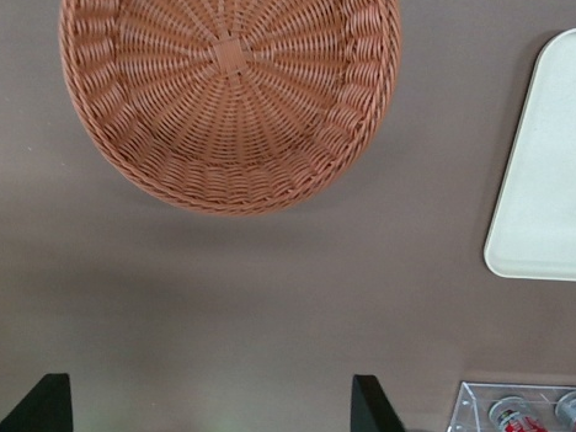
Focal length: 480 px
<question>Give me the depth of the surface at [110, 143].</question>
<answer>about 433 mm</answer>
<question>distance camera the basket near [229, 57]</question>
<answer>about 450 mm</answer>
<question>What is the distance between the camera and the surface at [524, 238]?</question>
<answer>about 559 mm</answer>
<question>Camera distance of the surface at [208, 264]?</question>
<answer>about 543 mm</answer>
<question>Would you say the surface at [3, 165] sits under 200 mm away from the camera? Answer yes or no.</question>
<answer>no</answer>
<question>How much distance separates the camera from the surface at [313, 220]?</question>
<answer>about 533 mm</answer>
